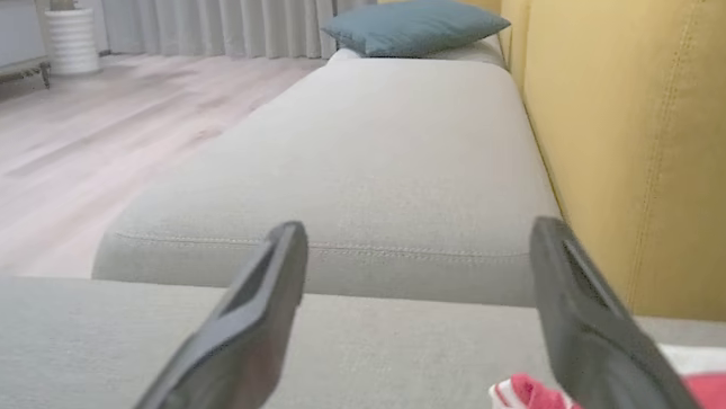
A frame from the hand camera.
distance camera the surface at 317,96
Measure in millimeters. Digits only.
1120
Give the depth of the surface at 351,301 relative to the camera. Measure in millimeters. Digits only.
450
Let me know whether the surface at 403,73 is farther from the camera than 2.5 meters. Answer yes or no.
No
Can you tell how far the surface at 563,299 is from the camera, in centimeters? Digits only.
8.5
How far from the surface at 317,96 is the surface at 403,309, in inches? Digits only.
29.8
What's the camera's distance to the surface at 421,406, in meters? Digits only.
0.314
